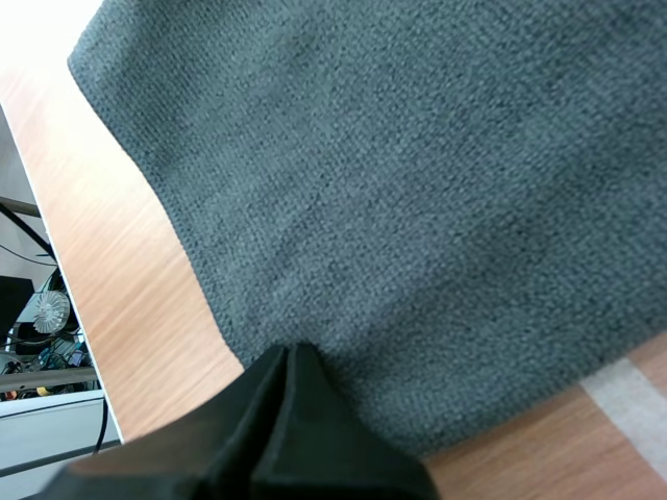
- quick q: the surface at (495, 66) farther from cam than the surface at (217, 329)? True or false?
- False
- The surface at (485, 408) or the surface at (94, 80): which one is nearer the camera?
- The surface at (485, 408)
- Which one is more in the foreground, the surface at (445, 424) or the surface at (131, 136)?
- The surface at (445, 424)
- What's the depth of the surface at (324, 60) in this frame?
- ~13.0cm
